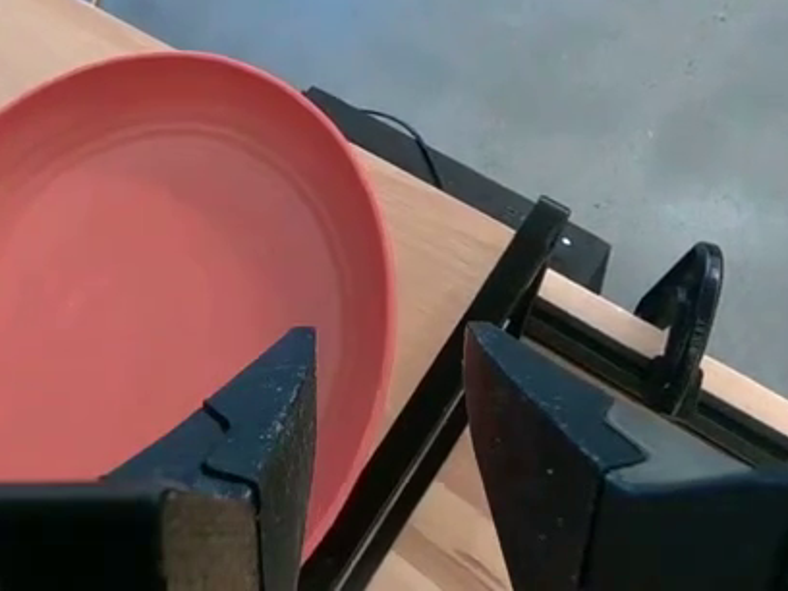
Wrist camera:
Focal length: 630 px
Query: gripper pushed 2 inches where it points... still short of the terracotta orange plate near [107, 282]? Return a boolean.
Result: True
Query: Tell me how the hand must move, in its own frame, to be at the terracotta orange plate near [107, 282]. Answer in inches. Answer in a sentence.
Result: The gripper should go 3.6 inches left, 1.4 inches down and 4.3 inches forward.
